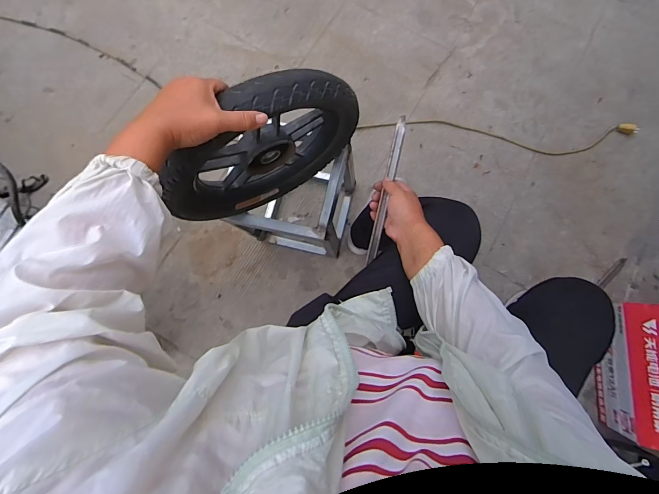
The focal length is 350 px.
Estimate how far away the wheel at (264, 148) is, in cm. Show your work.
Opposite edges: (161, 186), (356, 94)
True size ≈ 35.5 cm
Apparent size = √((356 - 161)² + (186 - 94)²) = 216 px
Depth = focal length · true size / apparent size = 350 · 35.5 / 216 = 57.5 cm
